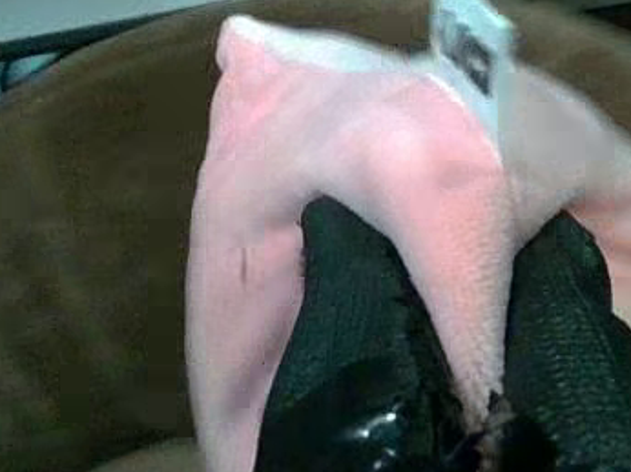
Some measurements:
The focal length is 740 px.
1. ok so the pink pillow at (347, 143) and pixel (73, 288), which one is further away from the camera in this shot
pixel (73, 288)
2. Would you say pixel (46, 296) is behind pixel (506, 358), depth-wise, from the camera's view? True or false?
true
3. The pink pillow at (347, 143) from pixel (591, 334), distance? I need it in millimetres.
36
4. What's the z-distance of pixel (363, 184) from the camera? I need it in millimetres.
77
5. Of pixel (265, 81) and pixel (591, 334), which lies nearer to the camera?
pixel (591, 334)
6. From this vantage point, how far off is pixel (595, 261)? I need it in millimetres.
69
